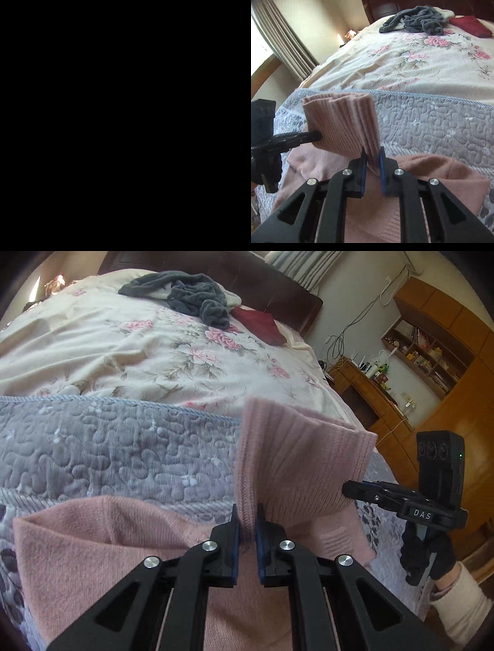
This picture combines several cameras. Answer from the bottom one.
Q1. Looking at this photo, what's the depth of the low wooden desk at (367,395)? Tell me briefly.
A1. About 1600 mm from the camera.

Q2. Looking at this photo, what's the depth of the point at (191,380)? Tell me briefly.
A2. About 336 mm from the camera.

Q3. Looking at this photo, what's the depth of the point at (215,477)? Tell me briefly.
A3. About 260 mm from the camera.

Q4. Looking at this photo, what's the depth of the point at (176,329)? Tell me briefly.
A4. About 436 mm from the camera.

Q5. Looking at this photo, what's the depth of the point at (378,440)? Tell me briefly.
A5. About 1499 mm from the camera.

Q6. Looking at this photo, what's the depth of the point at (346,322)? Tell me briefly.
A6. About 1441 mm from the camera.

